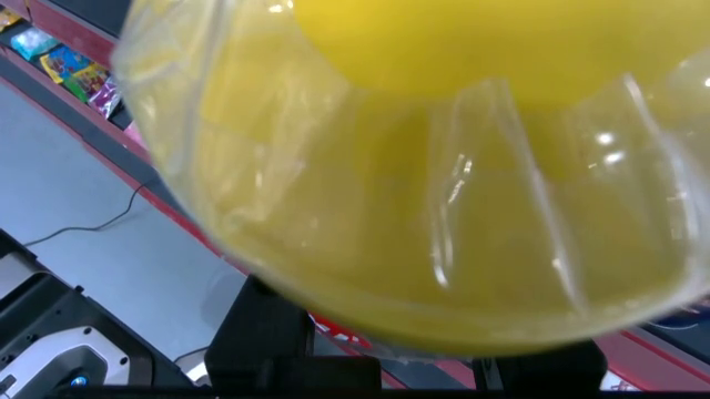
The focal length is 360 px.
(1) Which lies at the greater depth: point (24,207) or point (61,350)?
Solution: point (24,207)
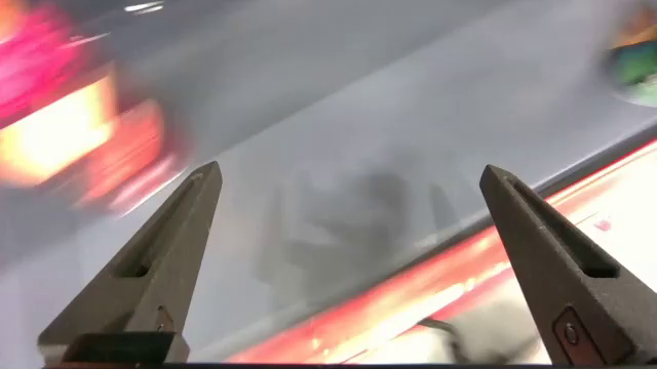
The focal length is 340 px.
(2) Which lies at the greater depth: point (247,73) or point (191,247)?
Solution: point (247,73)
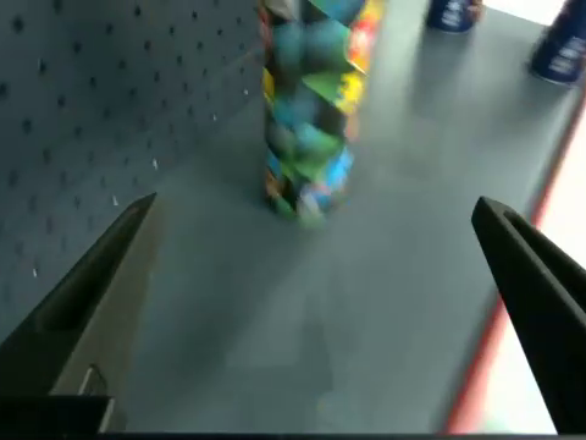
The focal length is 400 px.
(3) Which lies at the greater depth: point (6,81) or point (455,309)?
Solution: point (455,309)
